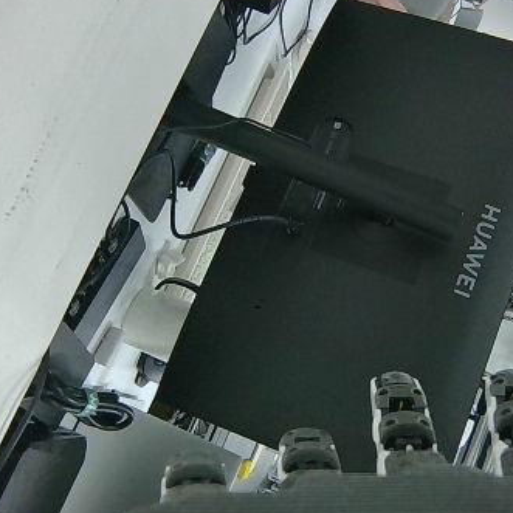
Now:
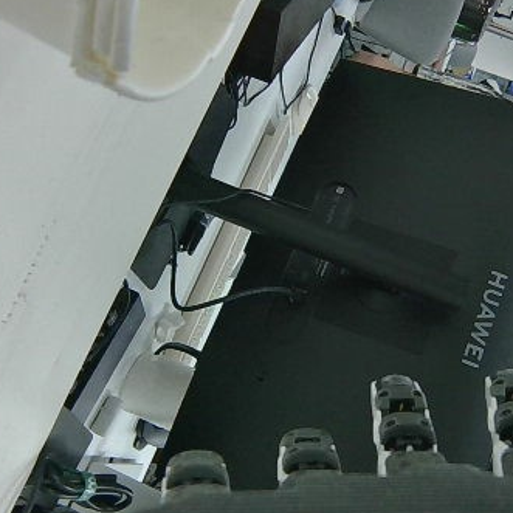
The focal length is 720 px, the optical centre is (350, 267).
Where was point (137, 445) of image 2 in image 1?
[138, 381]
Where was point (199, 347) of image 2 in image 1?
[198, 282]
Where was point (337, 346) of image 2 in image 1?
[332, 275]
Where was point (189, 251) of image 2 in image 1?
[189, 187]
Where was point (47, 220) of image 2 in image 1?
[48, 118]
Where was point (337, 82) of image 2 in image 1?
[335, 20]
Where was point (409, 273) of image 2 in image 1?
[403, 202]
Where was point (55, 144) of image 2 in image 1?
[55, 40]
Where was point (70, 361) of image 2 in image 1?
[72, 268]
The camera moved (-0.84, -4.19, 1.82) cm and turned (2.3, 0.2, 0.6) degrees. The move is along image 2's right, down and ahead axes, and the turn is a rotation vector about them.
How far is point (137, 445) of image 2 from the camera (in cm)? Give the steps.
Same point in image 1: (138, 381)
Lens distortion: small
Without the rotation = (138, 381) rotated by (-2.3, -0.2, -0.6) degrees = (135, 413)
Disparity in y = 413 − 445 = -32 px
Pixels from centre = 413 − 267 = 146 px
Depth = (focal length × move down − pixels from centre × move ahead) ÷ disparity = (720 × (-4.19) − 146 × 1.82) ÷ (-32) = (-3016.8 − 265.72) ÷ (-32) = -3282.52 ÷ (-32) = 102.6 cm
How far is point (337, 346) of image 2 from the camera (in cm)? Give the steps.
Same point in image 1: (332, 275)
Lens distortion: small
Without the rotation = (332, 275) rotated by (-2.3, -0.2, -0.6) degrees = (330, 304)
Disparity in y = 304 − 346 = -42 px
Pixels from centre = 304 − 267 = 37 px
Depth = (focal length × move down − pixels from centre × move ahead) ÷ disparity = (720 × (-4.19) − 37 × 1.82) ÷ (-42) = (-3016.8 − 67.34) ÷ (-42) = -3084.14 ÷ (-42) = 73.4 cm
